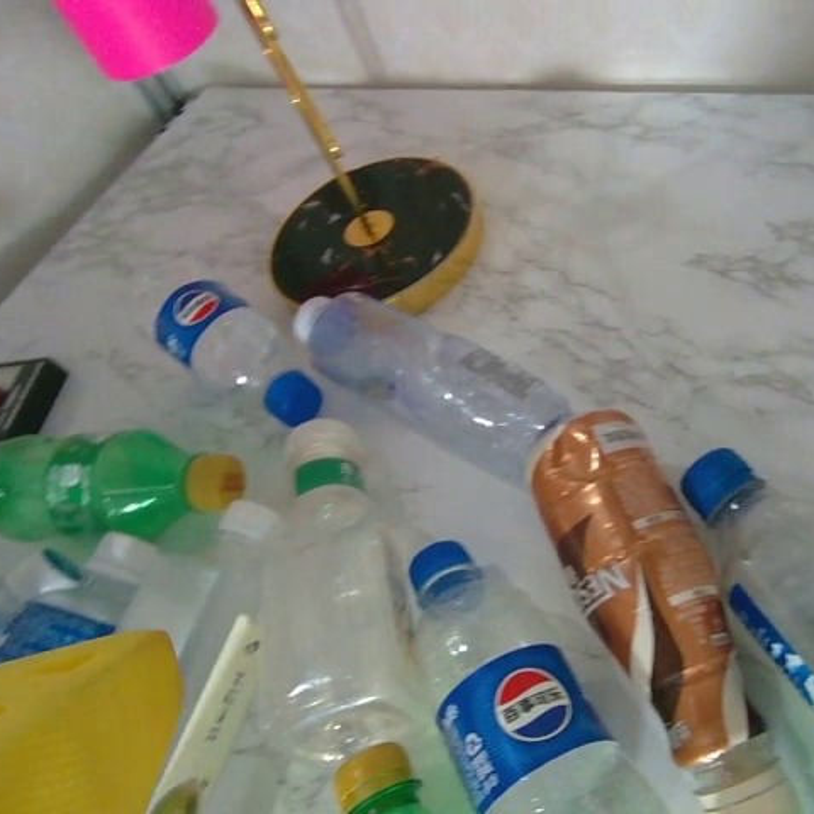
The gripper should point straight at the Pepsi bottle at <531, 714>. How far must it move in each in-plane direction? 0.8 cm to the right; 12.0 cm down
Find: distance between gripper tips and the brown-labelled bottle at <640, 568>. about 16.6 cm
